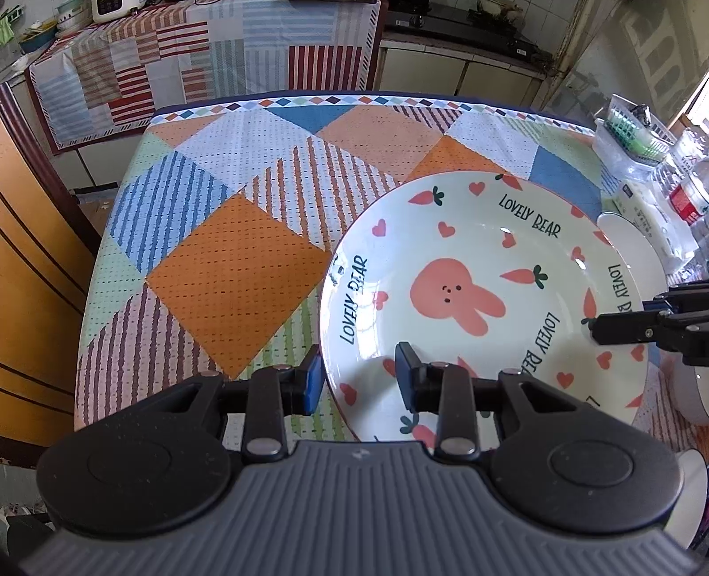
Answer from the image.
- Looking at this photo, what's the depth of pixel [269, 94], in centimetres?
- Roughly 39.9 cm.
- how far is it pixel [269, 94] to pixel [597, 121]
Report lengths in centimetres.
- roughly 53.9 cm
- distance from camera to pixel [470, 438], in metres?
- Around 0.063 m.
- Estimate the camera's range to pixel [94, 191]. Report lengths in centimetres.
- 112.8 cm from the camera.
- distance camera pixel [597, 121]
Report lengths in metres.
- 0.415 m or so.
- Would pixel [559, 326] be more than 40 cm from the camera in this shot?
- no
